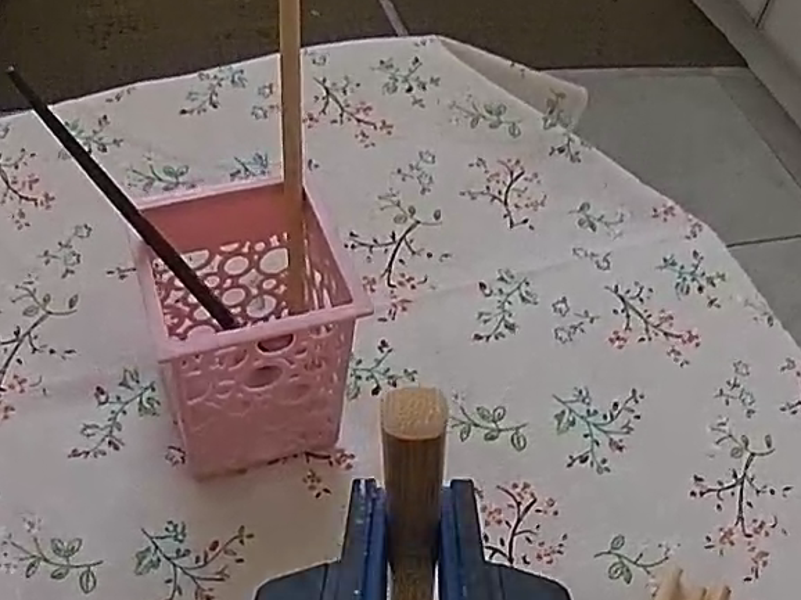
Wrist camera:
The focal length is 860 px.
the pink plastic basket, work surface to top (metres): 0.100
